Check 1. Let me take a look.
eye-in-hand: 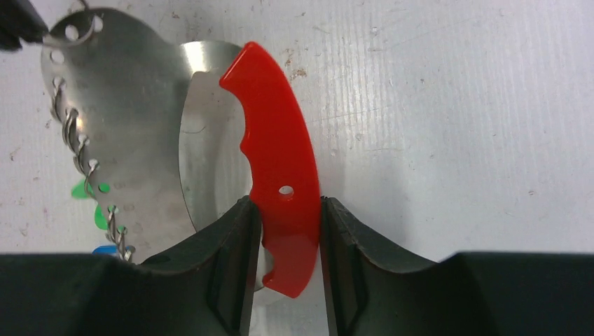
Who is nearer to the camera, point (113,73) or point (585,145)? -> point (113,73)
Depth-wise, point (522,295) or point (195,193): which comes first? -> point (522,295)
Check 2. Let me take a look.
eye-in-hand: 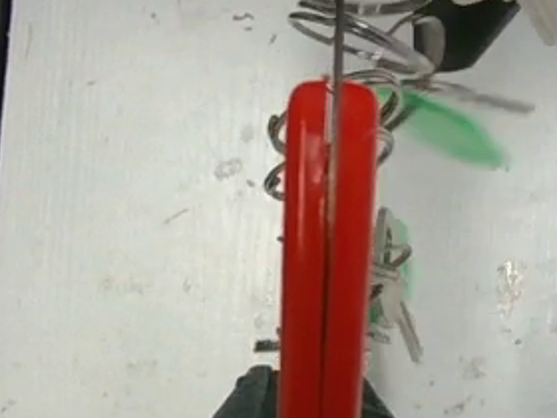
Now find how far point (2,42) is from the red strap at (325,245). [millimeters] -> 347 millimeters
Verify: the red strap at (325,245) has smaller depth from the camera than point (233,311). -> yep
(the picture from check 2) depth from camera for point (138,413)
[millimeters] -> 364 millimeters
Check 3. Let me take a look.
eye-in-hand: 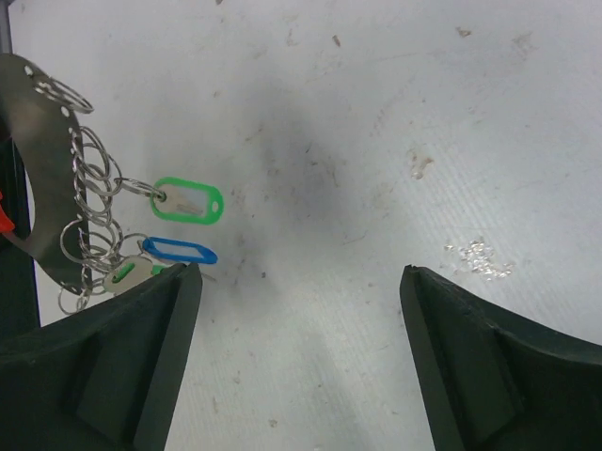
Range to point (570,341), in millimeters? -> 77 millimeters
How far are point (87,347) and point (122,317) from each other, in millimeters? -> 17 millimeters
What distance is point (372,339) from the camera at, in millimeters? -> 242 millimeters
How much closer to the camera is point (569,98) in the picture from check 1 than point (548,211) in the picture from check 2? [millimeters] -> 190 millimeters
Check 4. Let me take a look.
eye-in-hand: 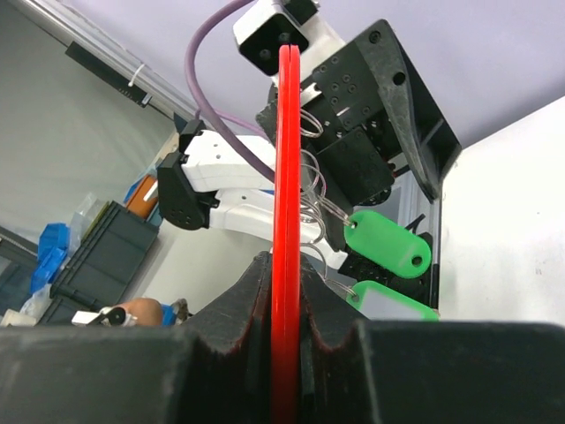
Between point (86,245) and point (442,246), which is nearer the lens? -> point (442,246)
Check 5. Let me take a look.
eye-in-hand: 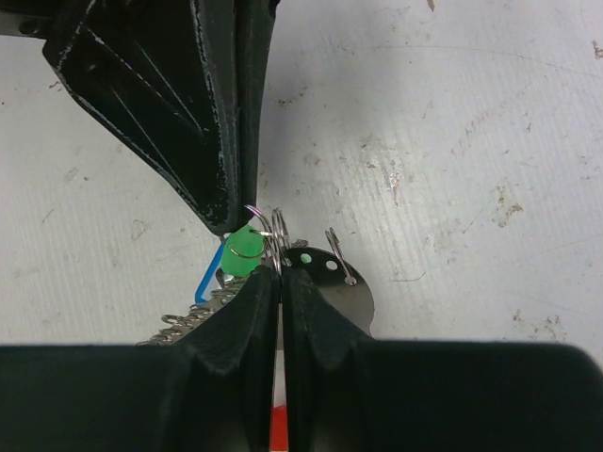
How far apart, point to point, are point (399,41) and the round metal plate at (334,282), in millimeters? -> 157 millimeters
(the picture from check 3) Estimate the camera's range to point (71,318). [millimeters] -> 93 millimeters
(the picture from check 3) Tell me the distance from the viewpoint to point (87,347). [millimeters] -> 76 millimeters
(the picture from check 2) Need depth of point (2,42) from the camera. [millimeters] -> 397 millimeters
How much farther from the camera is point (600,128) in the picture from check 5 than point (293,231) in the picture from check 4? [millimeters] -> 121 millimeters
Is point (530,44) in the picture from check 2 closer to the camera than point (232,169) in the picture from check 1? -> nope
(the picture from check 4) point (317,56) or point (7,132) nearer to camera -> point (317,56)
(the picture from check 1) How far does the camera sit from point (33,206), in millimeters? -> 180 millimeters
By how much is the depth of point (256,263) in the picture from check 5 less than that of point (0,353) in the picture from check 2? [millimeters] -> 228 millimeters
